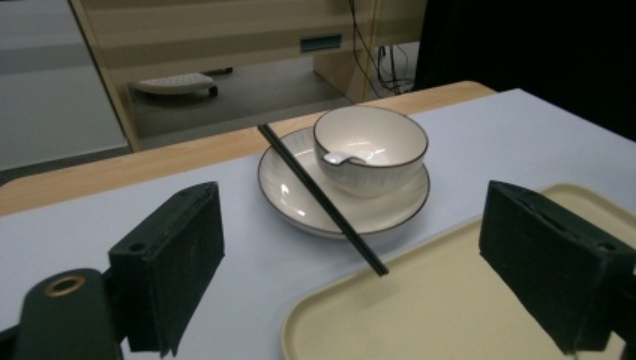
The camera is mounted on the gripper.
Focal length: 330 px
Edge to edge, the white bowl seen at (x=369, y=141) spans 107 millimetres.
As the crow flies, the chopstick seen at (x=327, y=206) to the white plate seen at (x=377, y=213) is 68 millimetres.
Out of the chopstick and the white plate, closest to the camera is the chopstick.
